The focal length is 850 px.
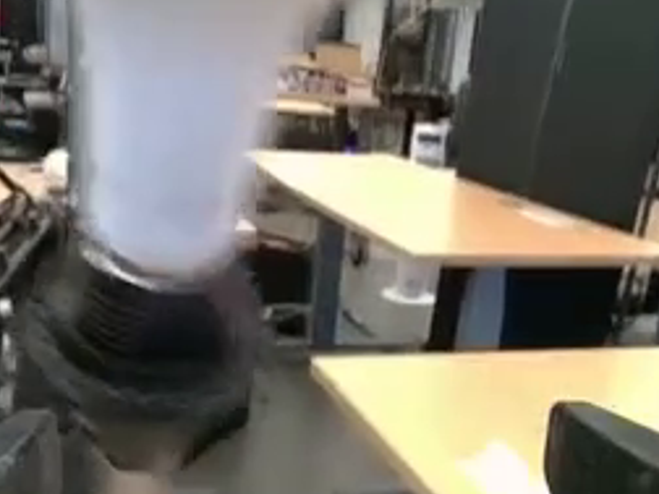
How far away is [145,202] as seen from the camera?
153 mm

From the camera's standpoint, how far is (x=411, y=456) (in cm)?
101.9

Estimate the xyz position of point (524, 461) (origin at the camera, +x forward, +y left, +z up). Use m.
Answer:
(1.009, -0.227, -0.255)

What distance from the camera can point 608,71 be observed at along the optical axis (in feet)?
7.90

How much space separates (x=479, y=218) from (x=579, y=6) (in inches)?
26.80

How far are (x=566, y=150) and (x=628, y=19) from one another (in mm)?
389

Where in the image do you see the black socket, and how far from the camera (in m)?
(137,341), 0.171 m

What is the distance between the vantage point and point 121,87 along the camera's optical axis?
0.14 metres

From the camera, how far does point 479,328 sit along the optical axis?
2280 mm

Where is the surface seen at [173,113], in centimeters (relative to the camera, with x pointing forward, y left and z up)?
(13.9, 2.6, 2.2)

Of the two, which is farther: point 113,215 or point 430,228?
point 430,228

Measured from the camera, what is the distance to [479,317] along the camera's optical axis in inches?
89.52

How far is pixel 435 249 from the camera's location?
1.97 m

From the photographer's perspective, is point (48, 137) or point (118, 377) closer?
point (118, 377)

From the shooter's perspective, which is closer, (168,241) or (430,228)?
(168,241)

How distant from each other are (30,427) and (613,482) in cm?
6.5

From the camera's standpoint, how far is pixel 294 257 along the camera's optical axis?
3471 mm

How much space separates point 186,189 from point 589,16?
2505mm
